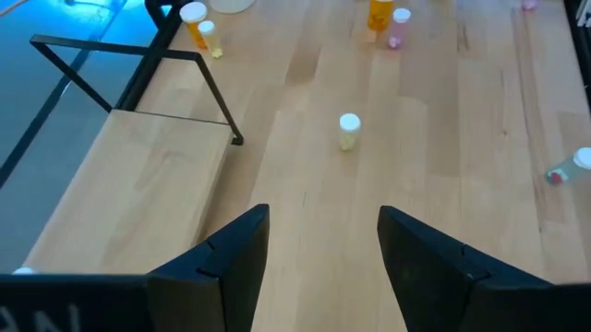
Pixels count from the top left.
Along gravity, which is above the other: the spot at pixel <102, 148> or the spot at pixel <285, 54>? spot at pixel <102, 148>
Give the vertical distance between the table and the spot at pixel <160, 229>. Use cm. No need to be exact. 4
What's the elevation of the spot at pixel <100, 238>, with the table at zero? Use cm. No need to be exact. 5
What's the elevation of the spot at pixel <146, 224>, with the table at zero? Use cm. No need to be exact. 4
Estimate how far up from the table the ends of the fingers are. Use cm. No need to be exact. 29
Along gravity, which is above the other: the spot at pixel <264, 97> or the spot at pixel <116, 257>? spot at pixel <116, 257>
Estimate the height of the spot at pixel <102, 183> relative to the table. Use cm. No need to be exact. 5
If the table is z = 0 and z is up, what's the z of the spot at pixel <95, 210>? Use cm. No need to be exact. 5
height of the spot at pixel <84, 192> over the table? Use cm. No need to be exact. 5
